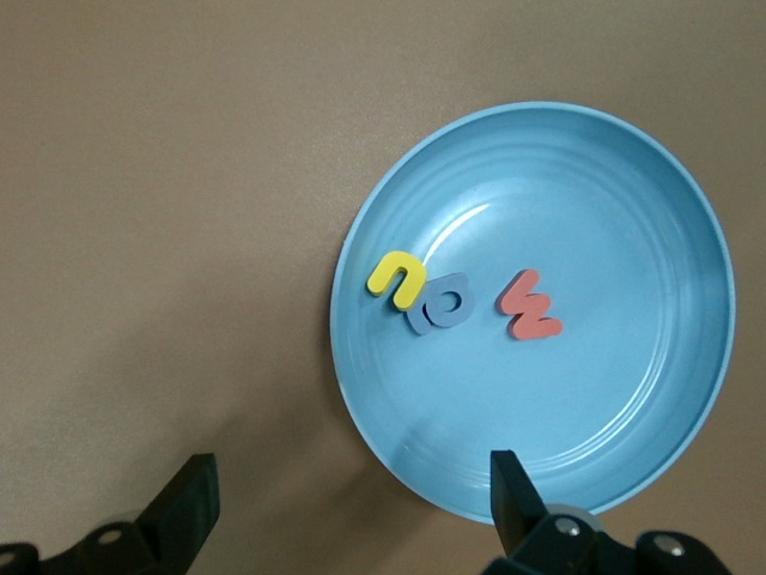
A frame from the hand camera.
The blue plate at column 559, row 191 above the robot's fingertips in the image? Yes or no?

yes

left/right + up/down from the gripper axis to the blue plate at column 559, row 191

3.9 inches to the right, 4.0 inches up

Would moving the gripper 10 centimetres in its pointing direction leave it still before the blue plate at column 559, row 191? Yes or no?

no

